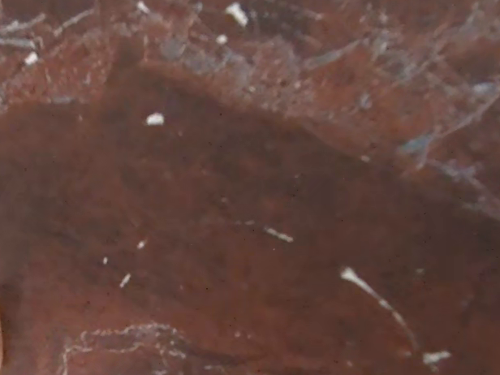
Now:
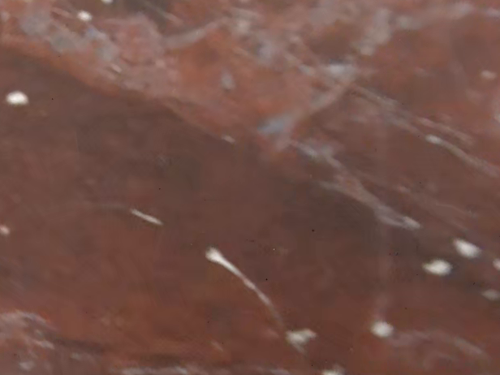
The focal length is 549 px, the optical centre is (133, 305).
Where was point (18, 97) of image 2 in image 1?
[156, 118]
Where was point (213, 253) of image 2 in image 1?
[347, 272]
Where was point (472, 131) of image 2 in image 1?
out of view
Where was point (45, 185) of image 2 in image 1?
[181, 202]
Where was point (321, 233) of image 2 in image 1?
[459, 254]
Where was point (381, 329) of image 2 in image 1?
out of view
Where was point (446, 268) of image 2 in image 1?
out of view
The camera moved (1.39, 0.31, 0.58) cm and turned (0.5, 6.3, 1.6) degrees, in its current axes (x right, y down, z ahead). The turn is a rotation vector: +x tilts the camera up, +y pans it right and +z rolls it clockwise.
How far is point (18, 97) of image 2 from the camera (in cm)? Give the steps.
Same point in image 1: (156, 118)
Lens distortion: small, but non-square pixels can throw off triangulation
Depth by eye: about 10.8 cm
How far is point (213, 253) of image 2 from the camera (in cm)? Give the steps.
Same point in image 1: (347, 272)
Lens distortion: small
With the camera's turn undone = (347, 272) rotated by (-0.5, -6.3, -1.6) degrees = (279, 273)
Parallax in x = 279 - 213 = 66 px
Pixels from centre = 279 - 133 = 146 px
Depth = (focal length * move right - pixels from centre * move ahead) / parallax = (549 * 1.39 - 146 * 0.58) / 66 = (763.11 - 84.68) / 66 = 678.43 / 66 = 10.3 cm
